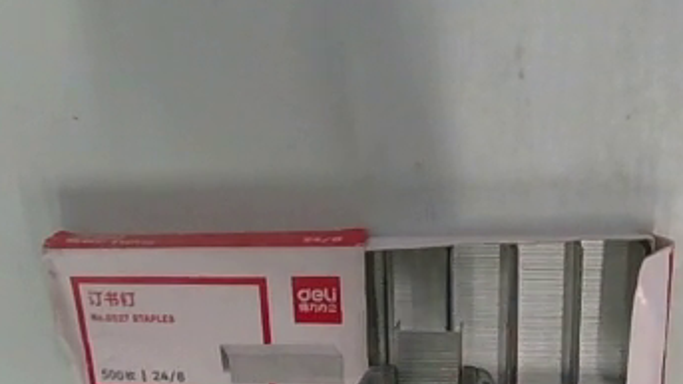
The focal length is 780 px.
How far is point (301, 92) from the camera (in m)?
0.15
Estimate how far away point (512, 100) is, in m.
0.15
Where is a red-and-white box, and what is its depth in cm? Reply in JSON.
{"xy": [182, 325], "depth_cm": 15.9}
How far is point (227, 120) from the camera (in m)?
0.16
